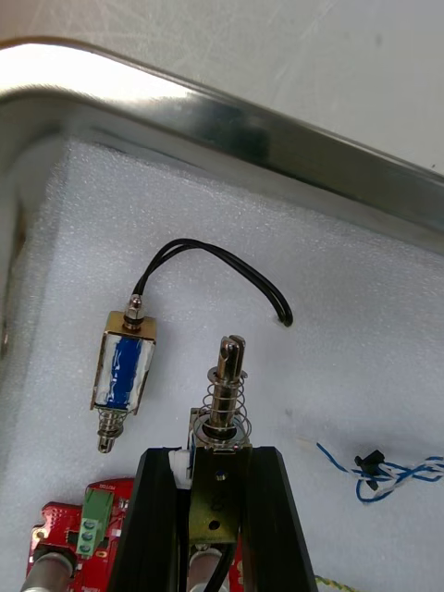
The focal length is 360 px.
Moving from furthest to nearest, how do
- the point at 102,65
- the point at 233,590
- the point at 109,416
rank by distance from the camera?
the point at 233,590
the point at 109,416
the point at 102,65

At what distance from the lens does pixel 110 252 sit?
117 millimetres

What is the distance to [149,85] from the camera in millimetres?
77

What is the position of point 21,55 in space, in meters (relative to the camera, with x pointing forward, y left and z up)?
(0.075, 0.040, 0.049)

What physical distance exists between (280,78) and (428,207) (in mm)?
55

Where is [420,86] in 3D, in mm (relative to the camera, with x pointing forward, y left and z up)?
(104, -60, 58)

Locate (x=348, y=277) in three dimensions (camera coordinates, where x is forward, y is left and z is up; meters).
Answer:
(0.120, -0.045, 0.003)

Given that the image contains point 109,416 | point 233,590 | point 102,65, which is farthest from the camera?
point 233,590

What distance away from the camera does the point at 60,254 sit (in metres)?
0.117

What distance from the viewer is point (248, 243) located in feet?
0.382

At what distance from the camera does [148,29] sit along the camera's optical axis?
10.0 centimetres

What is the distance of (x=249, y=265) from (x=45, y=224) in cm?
6.6

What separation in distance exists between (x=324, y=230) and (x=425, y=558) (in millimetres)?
153

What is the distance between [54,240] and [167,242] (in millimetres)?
36

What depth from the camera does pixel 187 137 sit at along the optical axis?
8.0 cm

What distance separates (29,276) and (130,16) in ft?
0.272

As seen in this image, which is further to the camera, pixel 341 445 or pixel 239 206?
pixel 341 445

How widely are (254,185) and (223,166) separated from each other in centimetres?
1.5

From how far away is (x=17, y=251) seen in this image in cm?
11.4

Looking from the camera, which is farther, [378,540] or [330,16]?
[378,540]

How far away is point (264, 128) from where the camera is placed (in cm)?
7.9

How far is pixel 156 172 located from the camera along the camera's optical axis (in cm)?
10.9

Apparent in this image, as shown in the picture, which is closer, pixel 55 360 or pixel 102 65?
pixel 102 65
